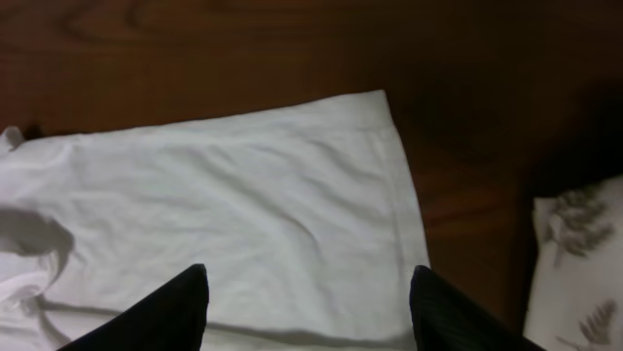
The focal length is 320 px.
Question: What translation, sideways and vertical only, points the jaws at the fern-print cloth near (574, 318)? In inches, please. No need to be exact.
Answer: Right by 7 in and down by 4 in.

